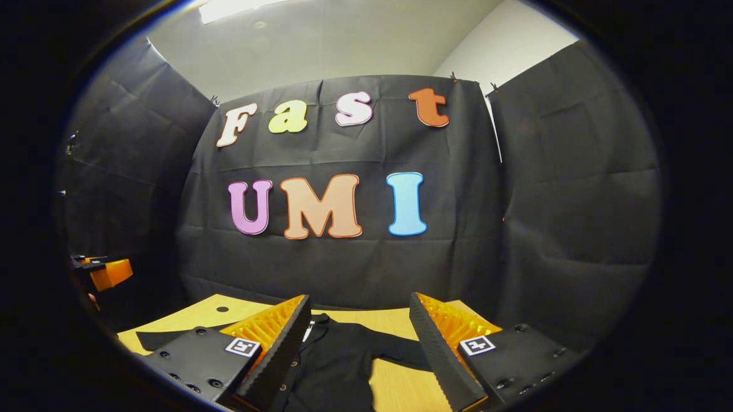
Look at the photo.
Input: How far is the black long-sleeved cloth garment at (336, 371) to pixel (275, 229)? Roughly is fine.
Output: around 28 inches
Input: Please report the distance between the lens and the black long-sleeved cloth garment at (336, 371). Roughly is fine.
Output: around 12 inches
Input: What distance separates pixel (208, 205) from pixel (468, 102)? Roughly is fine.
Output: around 62 inches
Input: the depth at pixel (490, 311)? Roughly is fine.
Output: around 31 inches
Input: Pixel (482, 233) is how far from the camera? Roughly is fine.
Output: around 33 inches
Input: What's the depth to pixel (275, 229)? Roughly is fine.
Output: around 34 inches
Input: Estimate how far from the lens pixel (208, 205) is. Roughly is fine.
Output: around 36 inches
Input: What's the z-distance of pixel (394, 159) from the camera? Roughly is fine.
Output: around 36 inches
